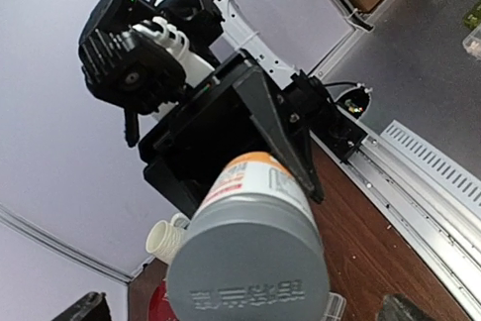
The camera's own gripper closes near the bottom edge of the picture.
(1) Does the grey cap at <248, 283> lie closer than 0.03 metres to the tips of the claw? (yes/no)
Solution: yes
